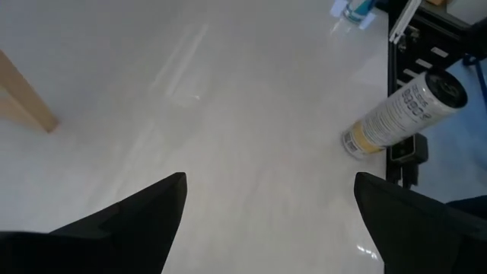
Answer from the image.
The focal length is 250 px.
- sideways alignment to the shelf leg near (22, 99) (millimeters; use signs: + is right): -225
- sideways alignment to the near-edge can near (399, 114) (millimeters; positive means right): +177
- remaining stroke from the fingertips to the shelf leg near (22, 99) (millimeters): 135
- camera depth of the near-edge can near (399, 114) (millimeters): 298
